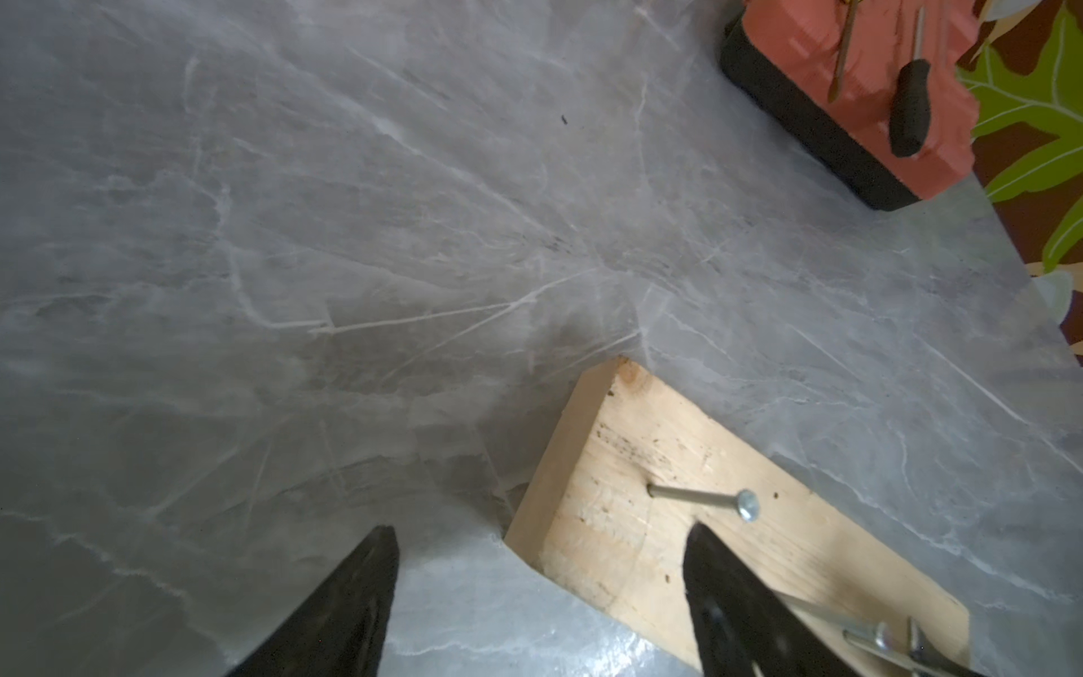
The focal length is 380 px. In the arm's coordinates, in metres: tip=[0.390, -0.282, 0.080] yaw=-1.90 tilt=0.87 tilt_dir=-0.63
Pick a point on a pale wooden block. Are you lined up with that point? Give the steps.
Pale wooden block: at (592, 532)
Where the gripper would land if it went straight down: (484, 524)
Error right in the picture ≈ 0.028 m
Error up in the picture ≈ 0.000 m
Picture right, in the arm's axes = (cos(yaw), sin(yaw)) = (cos(-1.90), sin(-1.90)) = (-0.323, -0.946)
Picture up, in the arm's axes = (-sin(yaw), cos(yaw)) = (0.946, -0.323)
Move = error right × picture right + error up × picture up = 0.028 × (-0.323, -0.946) + 0.000 × (0.946, -0.323) = (-0.009, -0.026) m
Goal = tip + move = (0.390, -0.282) + (-0.009, -0.026) = (0.381, -0.308) m
Distance to move = √((-0.009)² + (-0.026)²) = 0.028 m
Lined up (within 0.02 m)? 0.028 ≥ 0.02, so no
